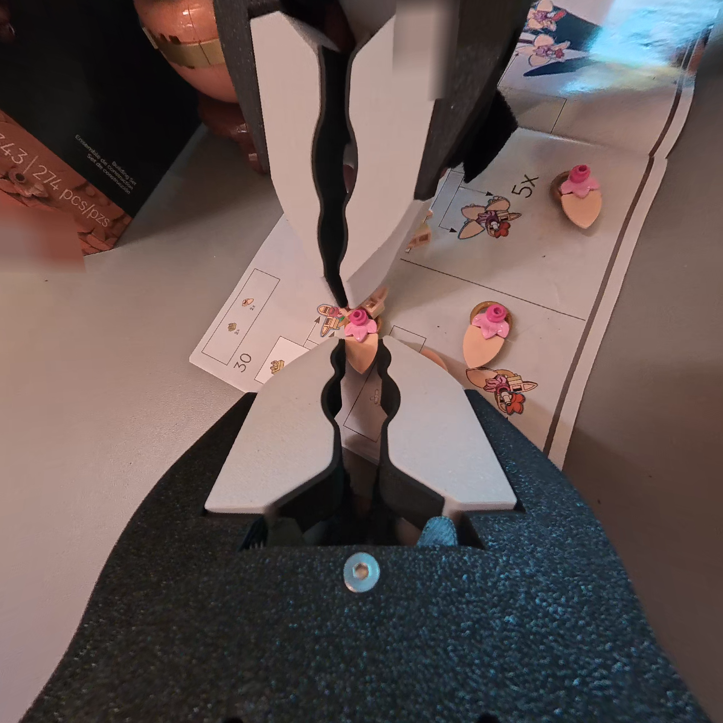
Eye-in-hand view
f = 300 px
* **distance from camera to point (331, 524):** 0.129 metres
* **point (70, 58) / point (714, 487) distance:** 0.333 metres
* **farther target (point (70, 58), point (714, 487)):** Point (70, 58)
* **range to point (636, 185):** 0.150 metres
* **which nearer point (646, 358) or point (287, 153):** Point (287, 153)
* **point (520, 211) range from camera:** 0.156 metres
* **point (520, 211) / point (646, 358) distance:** 0.090 metres
